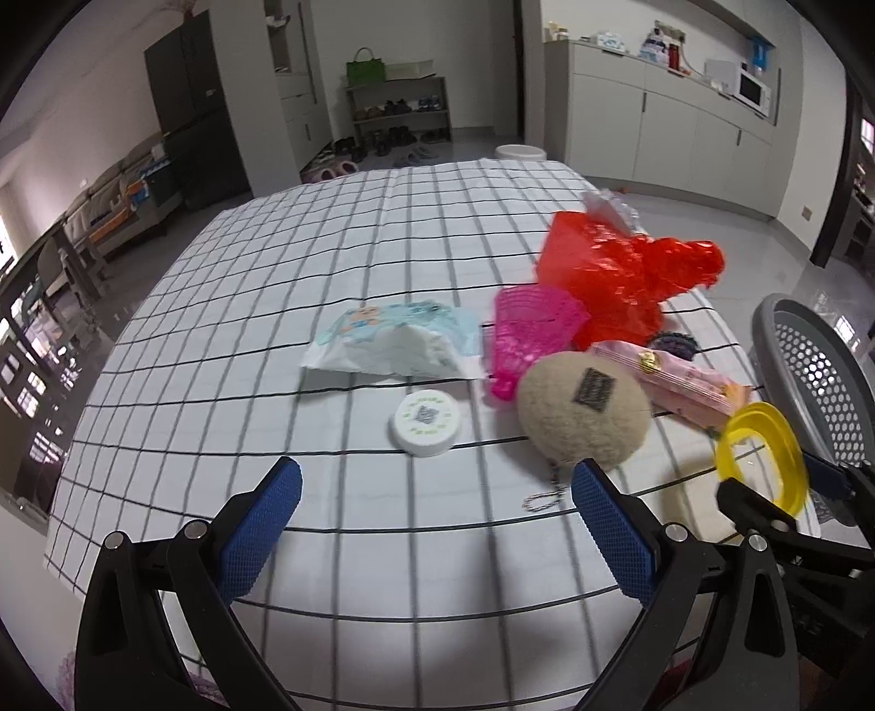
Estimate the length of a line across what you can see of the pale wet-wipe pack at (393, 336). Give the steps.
Physical span ≈ 10.7 cm
Edge pixels: (321, 333), (481, 341)
Span in the image = √((481 − 321)² + (341 − 333)²) = 160 px
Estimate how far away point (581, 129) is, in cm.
122.2
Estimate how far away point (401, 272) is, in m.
0.296
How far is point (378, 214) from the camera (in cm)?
39.0
